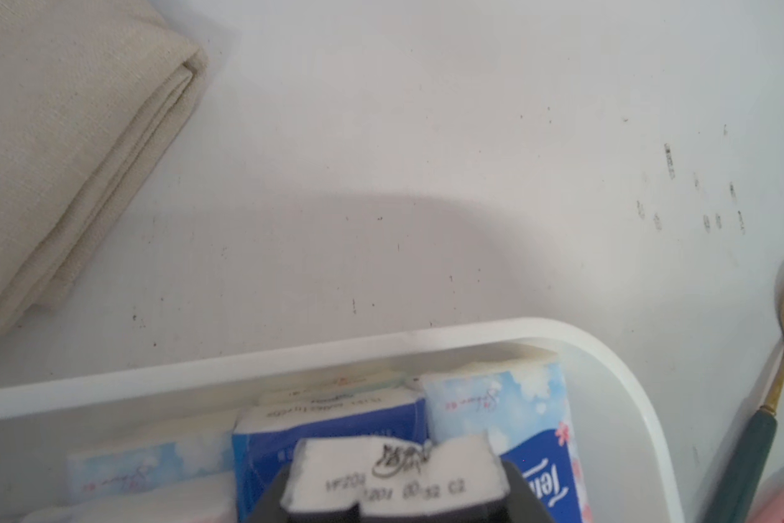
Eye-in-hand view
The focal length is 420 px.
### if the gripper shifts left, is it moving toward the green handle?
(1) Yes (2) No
2

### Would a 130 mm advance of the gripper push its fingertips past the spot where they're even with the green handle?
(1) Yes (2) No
1

